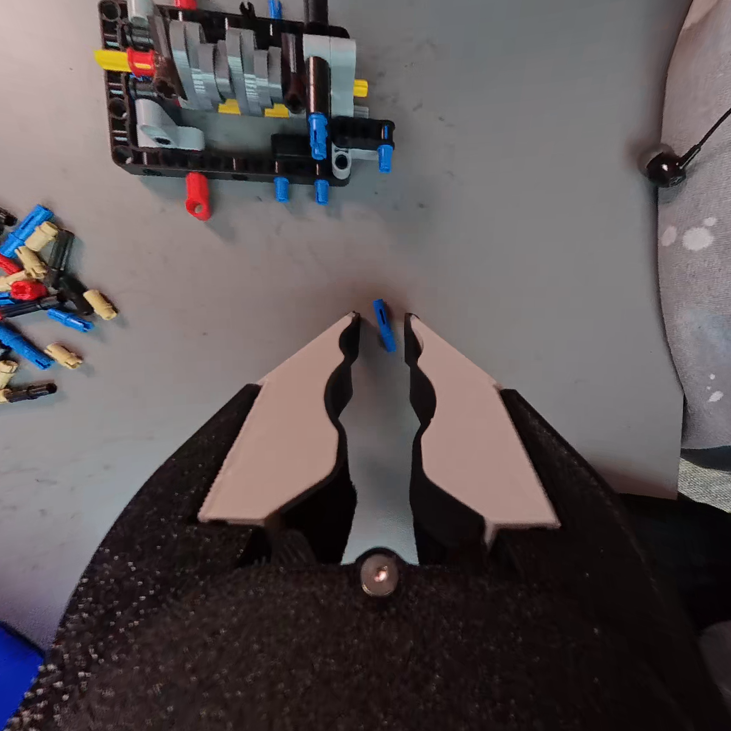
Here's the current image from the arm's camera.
[INFO] line length the loose blue pin near (384, 327) to the black-framed brick assembly near (239, 80) (cm): 10.0
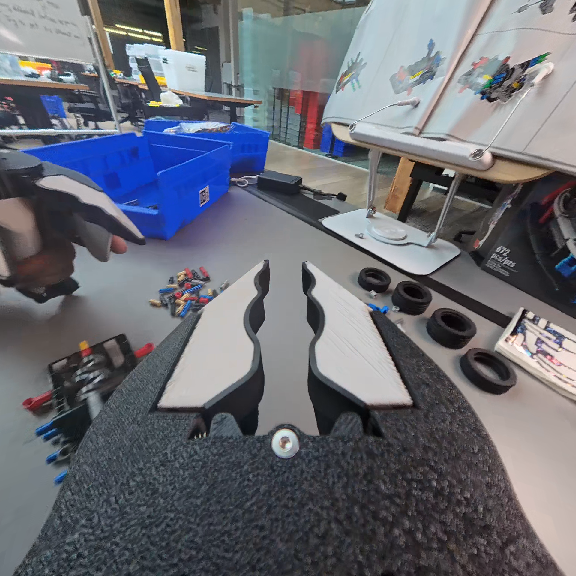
[INFO] line length the surface at (194, 384) to the booklet stand near (392, 246) (cm): 43.3
